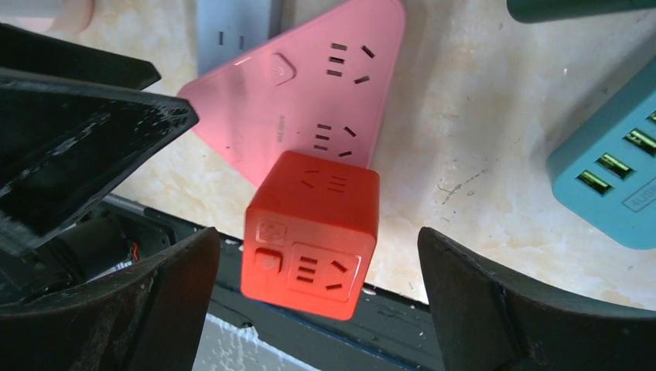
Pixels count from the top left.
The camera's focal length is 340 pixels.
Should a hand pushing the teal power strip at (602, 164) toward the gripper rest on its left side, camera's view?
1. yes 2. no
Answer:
2
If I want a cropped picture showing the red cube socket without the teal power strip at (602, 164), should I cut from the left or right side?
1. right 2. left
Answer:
1
